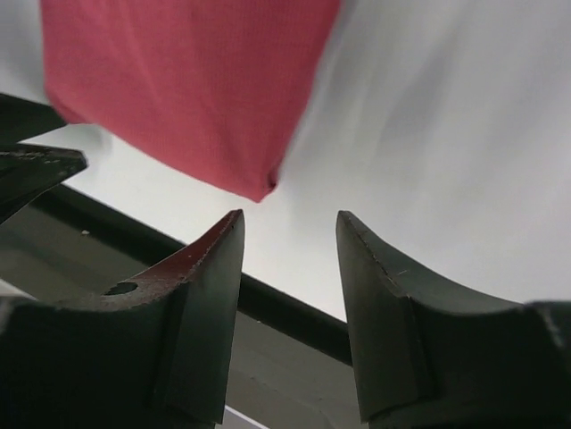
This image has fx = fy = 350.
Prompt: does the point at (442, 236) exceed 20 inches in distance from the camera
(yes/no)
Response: No

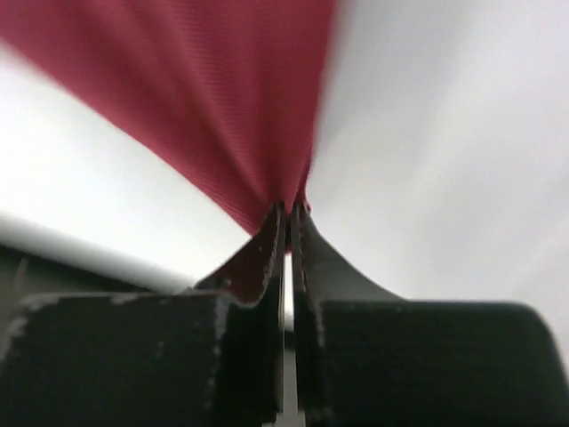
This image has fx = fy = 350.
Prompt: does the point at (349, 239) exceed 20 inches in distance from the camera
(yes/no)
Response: No

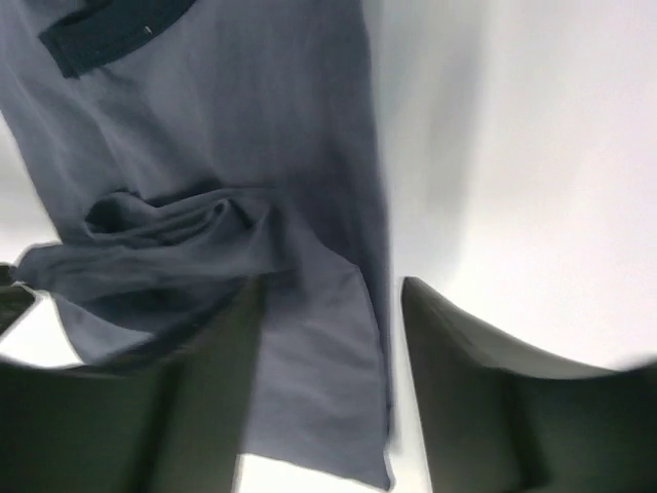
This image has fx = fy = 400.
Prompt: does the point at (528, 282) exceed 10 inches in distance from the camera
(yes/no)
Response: No

